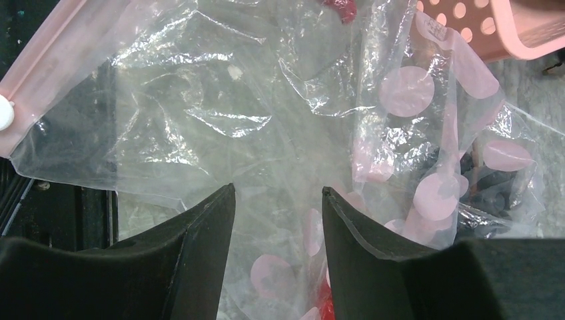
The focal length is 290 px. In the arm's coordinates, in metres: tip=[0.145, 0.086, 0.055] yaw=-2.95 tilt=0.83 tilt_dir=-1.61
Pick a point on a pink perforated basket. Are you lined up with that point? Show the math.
Pink perforated basket: pixel (509, 28)
Going straight down, the gripper lands at: (261, 180)
Error right in the image ≈ 0.115 m
Error up in the image ≈ 0.084 m
Image right, in the arm's axes = (cos(yaw), sin(yaw)) = (cos(-2.95), sin(-2.95)) = (-0.982, -0.190)
Image up, in the arm's axes = (-sin(yaw), cos(yaw)) = (0.190, -0.982)
Move = error right × image right + error up × image up = 0.115 × (-0.982, -0.190) + 0.084 × (0.190, -0.982) = (-0.097, -0.104) m
Target = tip + move = (0.145, 0.086) + (-0.097, -0.104) = (0.048, -0.018) m
Length of the move = √((-0.097)² + (-0.104)²) = 0.142 m
Lined up (within 0.02 m)? 0.142 ≥ 0.02, so no
